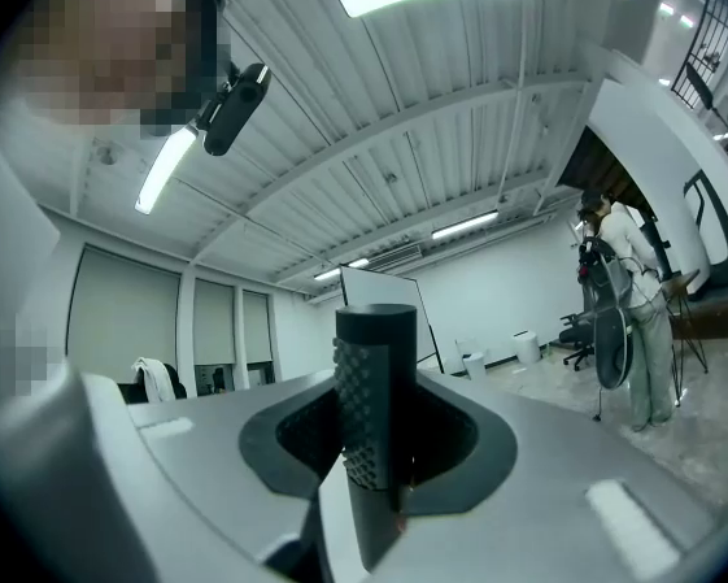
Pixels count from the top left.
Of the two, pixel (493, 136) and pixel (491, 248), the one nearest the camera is pixel (493, 136).
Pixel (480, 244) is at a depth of 377 cm.
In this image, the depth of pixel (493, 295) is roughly 353 cm.
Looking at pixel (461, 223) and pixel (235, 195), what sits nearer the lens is pixel (235, 195).
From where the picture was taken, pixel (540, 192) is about 248 cm away.
